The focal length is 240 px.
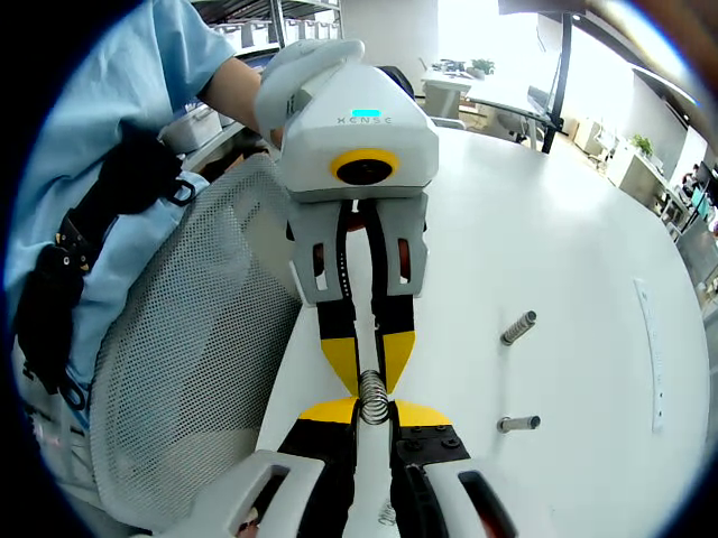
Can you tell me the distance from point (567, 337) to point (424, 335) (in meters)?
0.190

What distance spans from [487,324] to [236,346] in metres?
0.283

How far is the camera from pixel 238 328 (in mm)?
239

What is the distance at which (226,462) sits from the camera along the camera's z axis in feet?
0.579

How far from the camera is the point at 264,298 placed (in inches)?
10.70

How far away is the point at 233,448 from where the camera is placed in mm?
189

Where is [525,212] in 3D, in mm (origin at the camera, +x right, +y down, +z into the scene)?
(273, -127, 336)

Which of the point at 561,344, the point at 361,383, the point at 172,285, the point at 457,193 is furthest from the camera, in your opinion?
the point at 457,193

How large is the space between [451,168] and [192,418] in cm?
56.5

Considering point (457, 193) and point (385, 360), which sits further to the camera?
point (457, 193)

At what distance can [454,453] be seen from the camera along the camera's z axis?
59mm

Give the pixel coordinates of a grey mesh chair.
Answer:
[190, 369]

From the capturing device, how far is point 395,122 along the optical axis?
0.078 metres

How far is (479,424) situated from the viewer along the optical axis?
18.2cm

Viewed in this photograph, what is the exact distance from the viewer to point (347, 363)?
0.462ft

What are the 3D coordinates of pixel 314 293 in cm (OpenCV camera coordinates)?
(-3.2, 0.5, 13.7)

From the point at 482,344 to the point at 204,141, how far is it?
1.610 m

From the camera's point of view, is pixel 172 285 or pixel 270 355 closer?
pixel 172 285
